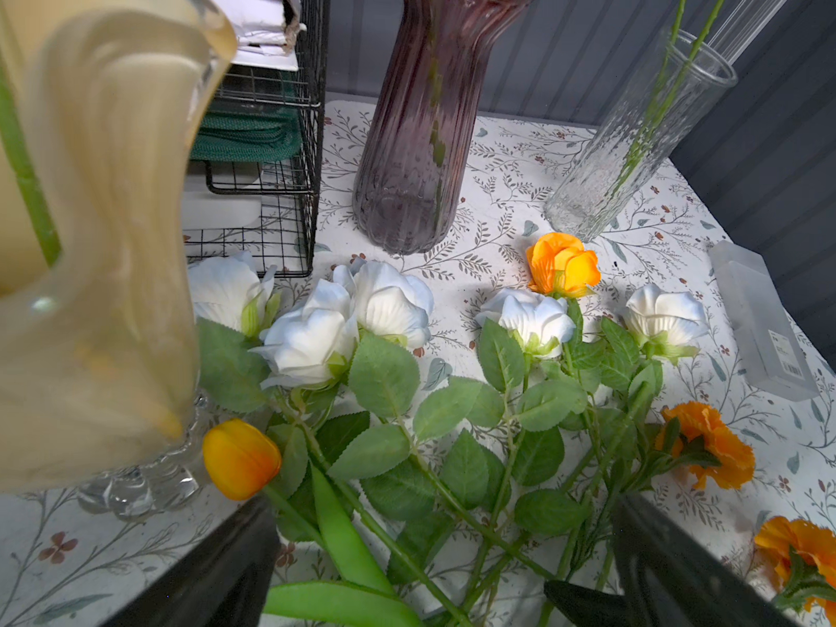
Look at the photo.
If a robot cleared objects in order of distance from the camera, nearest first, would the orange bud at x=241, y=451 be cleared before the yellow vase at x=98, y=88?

No.

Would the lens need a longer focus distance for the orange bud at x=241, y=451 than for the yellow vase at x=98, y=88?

Yes.

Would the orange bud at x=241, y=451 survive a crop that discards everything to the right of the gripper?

Yes.

